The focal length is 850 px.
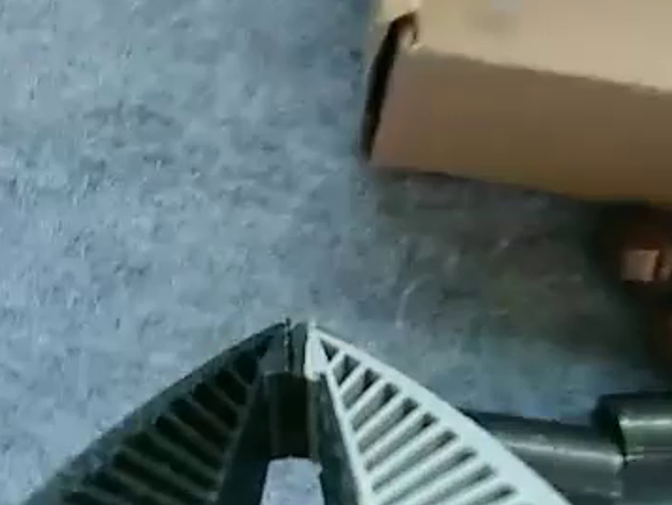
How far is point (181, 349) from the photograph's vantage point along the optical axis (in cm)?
18.0

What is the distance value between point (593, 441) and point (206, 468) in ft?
0.31

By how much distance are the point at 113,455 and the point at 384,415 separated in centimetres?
3.2

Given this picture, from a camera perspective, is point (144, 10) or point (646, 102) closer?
point (646, 102)

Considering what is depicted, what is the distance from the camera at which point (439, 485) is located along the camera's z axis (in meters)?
0.09

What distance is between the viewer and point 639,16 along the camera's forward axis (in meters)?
0.20

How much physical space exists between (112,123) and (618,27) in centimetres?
12.3

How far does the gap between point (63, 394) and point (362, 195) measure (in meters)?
0.08

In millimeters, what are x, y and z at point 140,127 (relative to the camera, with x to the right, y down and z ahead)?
(-45, -29, 194)

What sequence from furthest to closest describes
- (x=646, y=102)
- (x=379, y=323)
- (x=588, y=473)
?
(x=379, y=323) → (x=588, y=473) → (x=646, y=102)

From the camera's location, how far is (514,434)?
16.6 cm

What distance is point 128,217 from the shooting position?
7.40 inches

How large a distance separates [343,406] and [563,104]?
7.0 centimetres

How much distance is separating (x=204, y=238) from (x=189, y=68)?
0.04 metres

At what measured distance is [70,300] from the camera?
0.18 metres

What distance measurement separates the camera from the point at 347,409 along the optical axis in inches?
4.20

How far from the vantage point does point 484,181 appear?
0.19 metres

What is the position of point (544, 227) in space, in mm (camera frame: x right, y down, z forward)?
(47, -6, 191)

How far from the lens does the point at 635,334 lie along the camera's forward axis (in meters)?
0.18

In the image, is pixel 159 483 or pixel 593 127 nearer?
pixel 159 483

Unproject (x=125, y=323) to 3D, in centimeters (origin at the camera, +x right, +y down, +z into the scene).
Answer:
(-4.5, 1.5, 18.1)

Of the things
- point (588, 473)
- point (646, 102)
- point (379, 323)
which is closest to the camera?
point (646, 102)

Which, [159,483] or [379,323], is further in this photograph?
[379,323]
